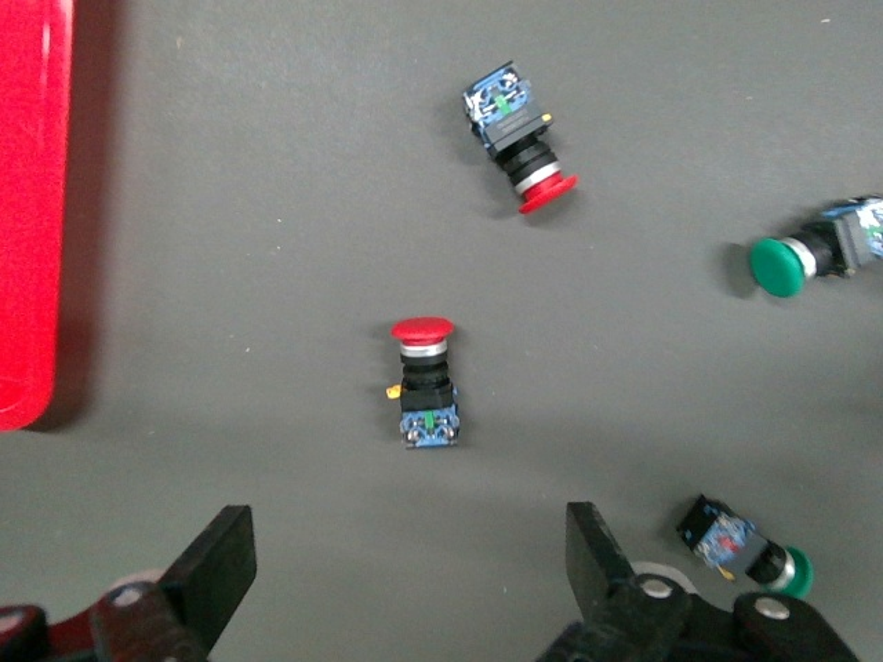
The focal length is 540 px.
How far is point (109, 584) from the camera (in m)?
0.378
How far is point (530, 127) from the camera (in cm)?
29.6
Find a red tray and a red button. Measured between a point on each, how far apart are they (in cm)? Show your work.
Red tray: at (29, 207), depth ≈ 32.5 cm
Red button: at (424, 379), depth ≈ 32.3 cm
Difference across the image ≈ 26.4 cm
Depth difference = 32.5 − 32.3 = 0.2 cm
Total distance = √(difference across the image² + depth difference²) = √(26.4² + 0.2²) = 26.4 cm
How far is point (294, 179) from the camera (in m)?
0.327
